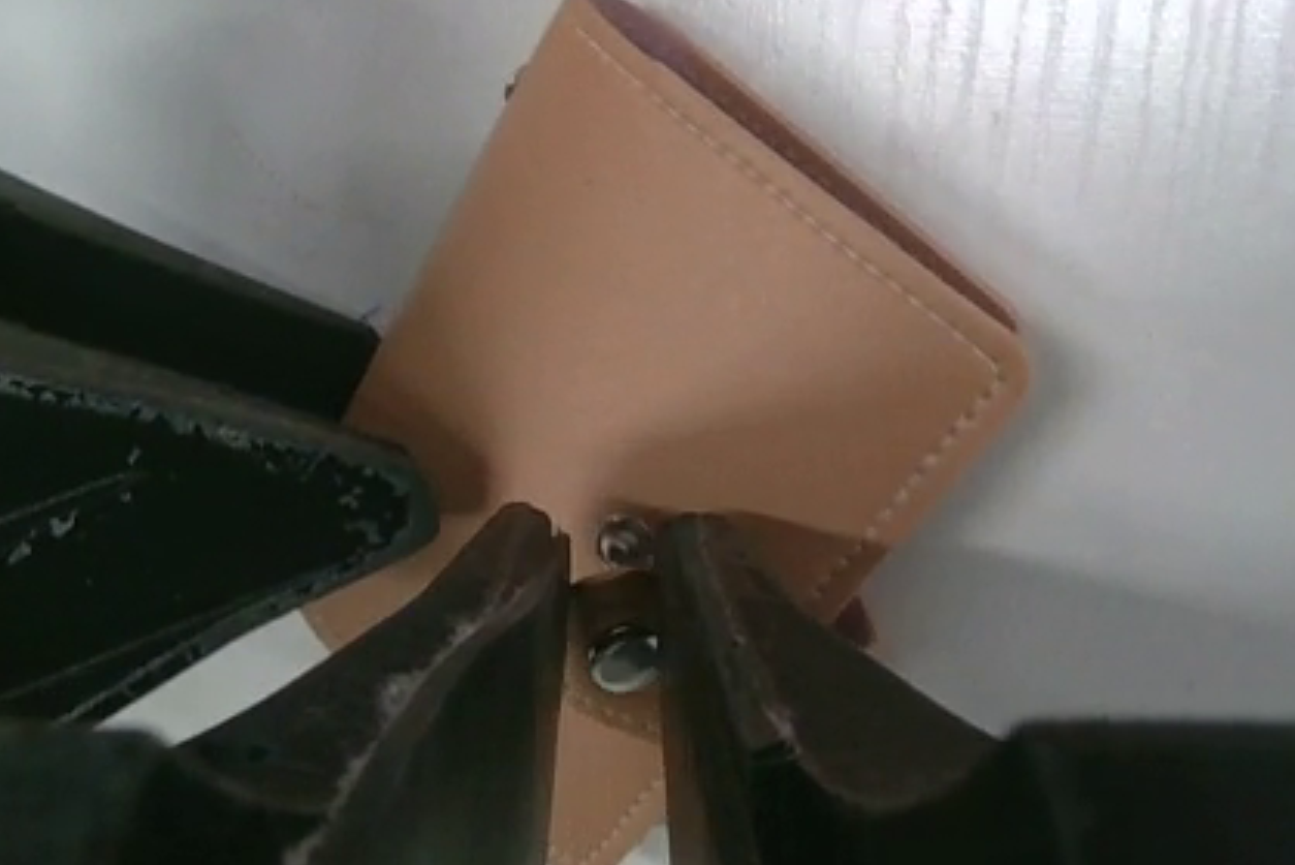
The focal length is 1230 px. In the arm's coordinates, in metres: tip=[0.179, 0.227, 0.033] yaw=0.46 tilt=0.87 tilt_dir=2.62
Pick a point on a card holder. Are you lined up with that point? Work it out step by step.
Card holder: pixel (670, 314)
Where the gripper would land if lowered straight down: (633, 536)
Offset right in the image ≈ 0.003 m
Offset up in the image ≈ 0.027 m
Image right, in the arm's axes = (cos(yaw), sin(yaw)) = (cos(0.46), sin(0.46)) = (0.896, 0.444)
Image up, in the arm's axes = (-sin(yaw), cos(yaw)) = (-0.444, 0.896)
Move = offset right × image right + offset up × image up = 0.003 × (0.896, 0.444) + 0.027 × (-0.444, 0.896) = (-0.009, 0.026) m
Goal = tip + move = (0.179, 0.227) + (-0.009, 0.026) = (0.170, 0.253) m
Length of the move = √((-0.009)² + 0.026²) = 0.028 m
Lined up (within 0.02 m)? 0.028 ≥ 0.02, so no
